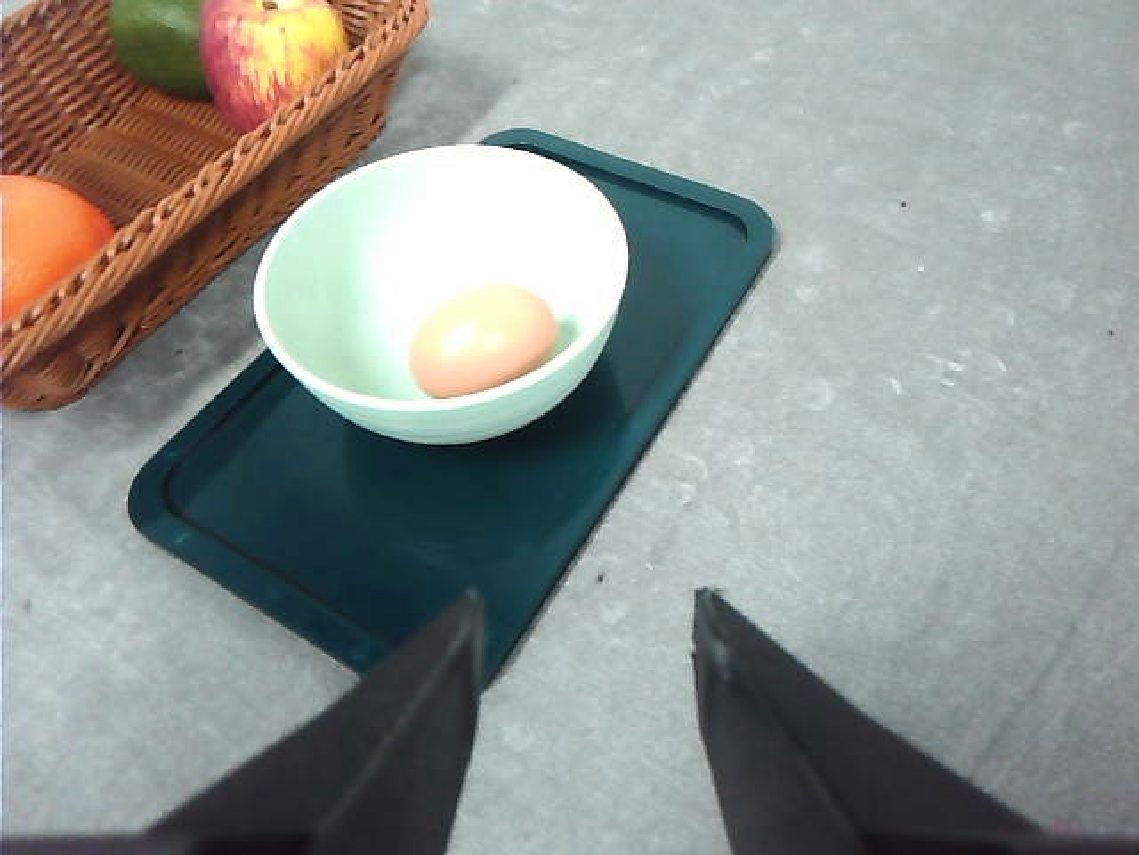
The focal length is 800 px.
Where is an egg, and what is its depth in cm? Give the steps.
Pixel: (492, 333)
Edge pixels: (412, 366), (550, 311)
Span in pixels = √((550 − 412)² + (366 − 311)²) = 149 px
Physical span ≈ 5.6 cm
Distance from the camera = focal length × physical span ÷ span in pixels = 800 × 5.6 ÷ 149 = 30.1 cm
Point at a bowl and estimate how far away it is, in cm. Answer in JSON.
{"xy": [420, 227], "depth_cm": 33.1}
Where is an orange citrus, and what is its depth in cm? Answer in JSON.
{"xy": [54, 230], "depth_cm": 31.1}
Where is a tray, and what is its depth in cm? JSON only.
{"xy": [349, 533], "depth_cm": 29.6}
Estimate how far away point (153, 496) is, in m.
0.307
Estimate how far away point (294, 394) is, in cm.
33.5
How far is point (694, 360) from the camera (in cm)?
33.2
